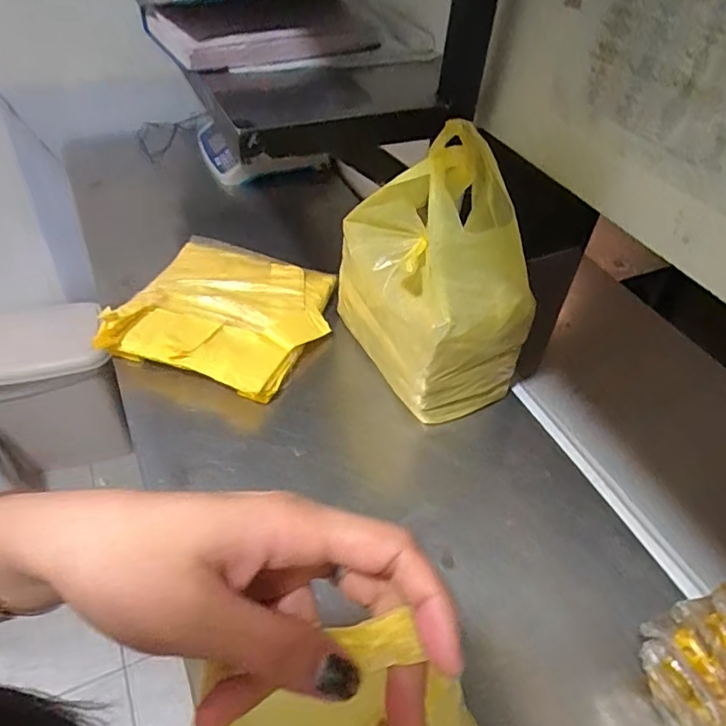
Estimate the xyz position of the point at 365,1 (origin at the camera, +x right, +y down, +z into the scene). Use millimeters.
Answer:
(4, -527, 797)

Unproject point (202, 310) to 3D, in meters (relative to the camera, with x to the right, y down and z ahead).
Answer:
(-0.224, -0.074, 0.764)

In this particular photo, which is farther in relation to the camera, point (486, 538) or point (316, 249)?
point (316, 249)

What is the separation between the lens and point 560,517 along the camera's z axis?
2.018ft

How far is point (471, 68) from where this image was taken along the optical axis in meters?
0.62

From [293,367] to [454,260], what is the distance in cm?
28.8

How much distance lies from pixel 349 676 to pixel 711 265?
502 millimetres

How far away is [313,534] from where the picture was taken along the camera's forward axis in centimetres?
18.2

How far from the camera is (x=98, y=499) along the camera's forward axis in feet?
0.65

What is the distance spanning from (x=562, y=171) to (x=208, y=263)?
50.7 centimetres

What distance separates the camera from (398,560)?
18.0cm

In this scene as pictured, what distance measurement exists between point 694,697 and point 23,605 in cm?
50.3

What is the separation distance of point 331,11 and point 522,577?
2.462 ft

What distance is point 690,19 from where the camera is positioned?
441 mm

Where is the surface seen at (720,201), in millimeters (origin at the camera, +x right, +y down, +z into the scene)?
(306, -138, 469)

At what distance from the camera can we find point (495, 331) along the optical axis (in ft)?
1.97

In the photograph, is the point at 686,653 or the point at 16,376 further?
the point at 16,376

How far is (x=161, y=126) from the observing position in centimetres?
109.5

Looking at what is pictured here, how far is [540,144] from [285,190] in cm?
59.4

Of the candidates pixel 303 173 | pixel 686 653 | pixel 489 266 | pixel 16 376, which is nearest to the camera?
pixel 686 653

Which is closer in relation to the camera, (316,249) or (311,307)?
(311,307)

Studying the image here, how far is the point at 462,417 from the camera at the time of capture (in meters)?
0.71

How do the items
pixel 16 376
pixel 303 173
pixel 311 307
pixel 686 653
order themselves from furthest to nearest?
1. pixel 16 376
2. pixel 303 173
3. pixel 311 307
4. pixel 686 653
